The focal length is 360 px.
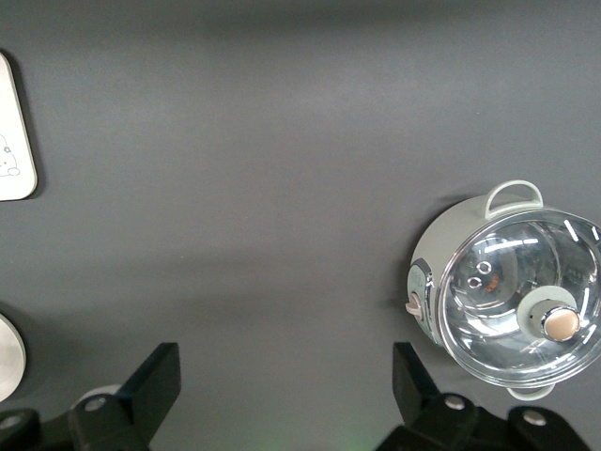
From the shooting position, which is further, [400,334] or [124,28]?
[400,334]

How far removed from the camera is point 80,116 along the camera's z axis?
53.1 cm

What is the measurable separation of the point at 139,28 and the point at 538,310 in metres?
0.63

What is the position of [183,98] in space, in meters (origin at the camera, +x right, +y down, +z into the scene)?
(-0.173, -0.187, 0.524)

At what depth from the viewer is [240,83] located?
1.703ft

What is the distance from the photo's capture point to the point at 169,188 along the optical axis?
1.812ft

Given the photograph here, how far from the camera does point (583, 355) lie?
47.3 centimetres

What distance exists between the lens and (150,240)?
0.57 meters

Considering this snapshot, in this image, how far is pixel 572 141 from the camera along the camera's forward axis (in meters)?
0.53

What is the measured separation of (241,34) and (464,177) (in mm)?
384

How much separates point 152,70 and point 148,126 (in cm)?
7.8

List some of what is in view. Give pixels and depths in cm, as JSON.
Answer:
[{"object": "tray", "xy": [14, 132], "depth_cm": 53.2}]

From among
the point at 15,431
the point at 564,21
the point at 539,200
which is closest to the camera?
the point at 15,431

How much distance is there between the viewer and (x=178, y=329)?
0.60 metres

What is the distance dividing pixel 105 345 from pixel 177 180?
1.022 ft

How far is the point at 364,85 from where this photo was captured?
1.702ft

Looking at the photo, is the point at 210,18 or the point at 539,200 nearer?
the point at 539,200

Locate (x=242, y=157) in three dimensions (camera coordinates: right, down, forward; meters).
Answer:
(-0.090, -0.104, 0.542)
